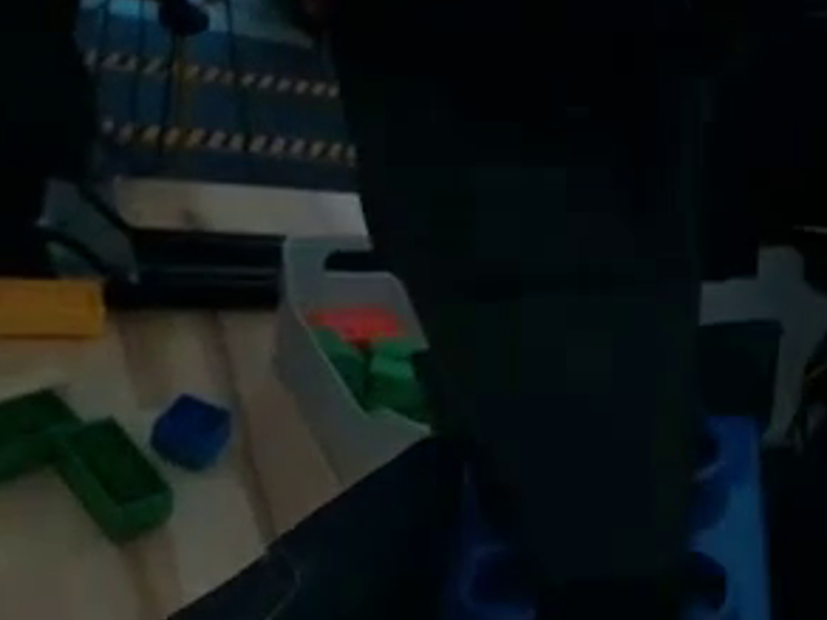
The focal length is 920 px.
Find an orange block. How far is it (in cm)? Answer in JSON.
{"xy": [41, 310], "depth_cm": 54.9}
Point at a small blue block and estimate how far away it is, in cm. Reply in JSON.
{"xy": [191, 431], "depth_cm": 50.4}
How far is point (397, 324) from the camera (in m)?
0.66
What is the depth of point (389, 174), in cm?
10.5
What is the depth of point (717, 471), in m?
0.09
